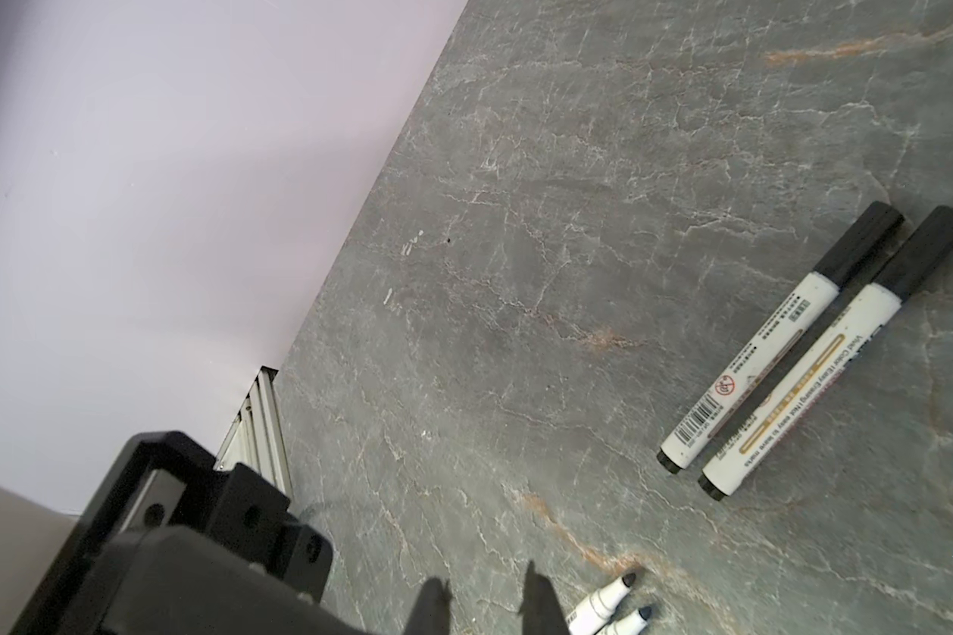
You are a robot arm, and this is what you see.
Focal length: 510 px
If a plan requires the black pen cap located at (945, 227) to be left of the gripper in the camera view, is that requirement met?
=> no
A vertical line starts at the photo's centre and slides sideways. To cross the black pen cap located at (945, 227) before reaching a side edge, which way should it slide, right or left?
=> right
